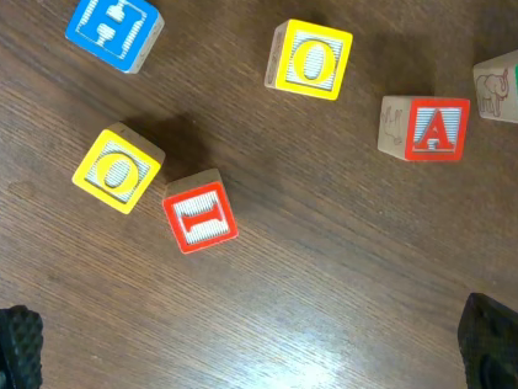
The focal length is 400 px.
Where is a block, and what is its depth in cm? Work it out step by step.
Location: (309, 49)
Endpoints: (300, 93), (316, 25)
Apparent size = √((316 - 300)² + (93 - 25)²) = 70 px
Real size ≈ 3.0 cm
Depth = focal length × real size / apparent size = 400 × 3.0 / 70 = 17.1 cm
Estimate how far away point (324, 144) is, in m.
0.219
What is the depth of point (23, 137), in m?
0.204
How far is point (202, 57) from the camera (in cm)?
20.2
